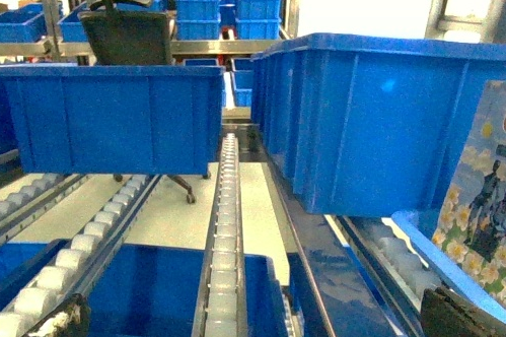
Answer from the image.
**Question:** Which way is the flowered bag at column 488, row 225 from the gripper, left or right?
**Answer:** right

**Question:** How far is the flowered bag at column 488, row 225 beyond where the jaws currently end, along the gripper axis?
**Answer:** 172mm

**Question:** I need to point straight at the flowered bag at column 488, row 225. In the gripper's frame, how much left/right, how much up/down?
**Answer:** right 183mm, down 85mm

